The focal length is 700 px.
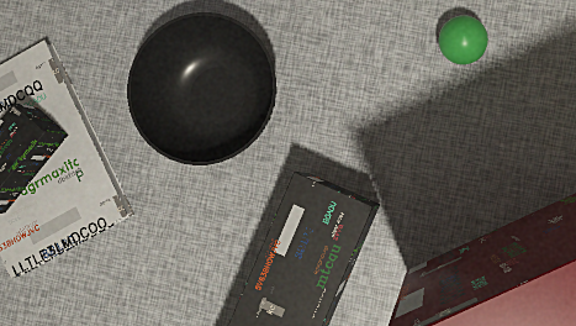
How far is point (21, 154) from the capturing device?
636 mm

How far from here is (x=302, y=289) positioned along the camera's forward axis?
56.6cm

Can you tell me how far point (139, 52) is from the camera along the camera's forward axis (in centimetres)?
62.2

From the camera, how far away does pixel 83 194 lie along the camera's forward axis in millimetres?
666

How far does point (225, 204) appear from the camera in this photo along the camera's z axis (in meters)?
0.65

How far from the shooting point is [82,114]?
679 millimetres

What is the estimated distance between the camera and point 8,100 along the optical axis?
26.99 inches
